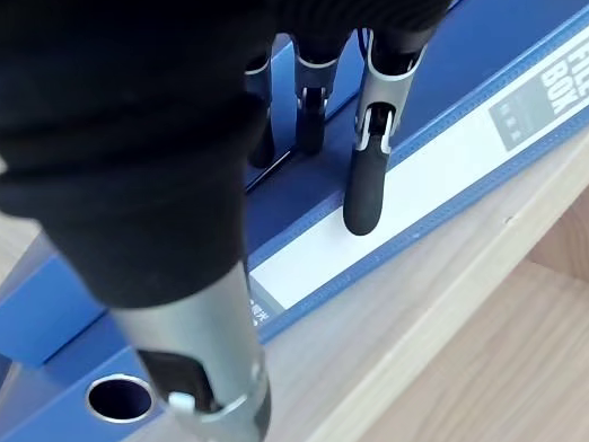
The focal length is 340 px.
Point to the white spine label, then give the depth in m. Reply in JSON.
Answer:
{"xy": [430, 174], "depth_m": 0.152}

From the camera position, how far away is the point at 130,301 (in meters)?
0.057

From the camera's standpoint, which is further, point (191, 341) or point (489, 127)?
point (489, 127)

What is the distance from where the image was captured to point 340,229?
5.96 inches

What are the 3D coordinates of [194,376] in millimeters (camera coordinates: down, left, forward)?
(31, 20, 66)

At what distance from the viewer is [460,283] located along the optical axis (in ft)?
0.489

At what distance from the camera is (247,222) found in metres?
0.169

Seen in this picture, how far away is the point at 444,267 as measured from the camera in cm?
15.2

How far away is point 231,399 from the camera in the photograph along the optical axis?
71 millimetres

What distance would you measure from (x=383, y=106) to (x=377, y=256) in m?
0.068

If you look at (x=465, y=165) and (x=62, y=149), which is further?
(x=465, y=165)

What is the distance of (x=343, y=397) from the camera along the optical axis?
0.137 metres

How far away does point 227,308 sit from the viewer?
6.4cm

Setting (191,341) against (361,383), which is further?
(361,383)

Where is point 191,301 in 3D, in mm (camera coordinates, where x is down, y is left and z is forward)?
(14, 18, 59)

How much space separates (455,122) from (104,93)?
0.138 meters

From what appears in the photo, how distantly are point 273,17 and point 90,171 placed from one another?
3.8 cm

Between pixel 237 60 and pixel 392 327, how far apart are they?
12.6 centimetres
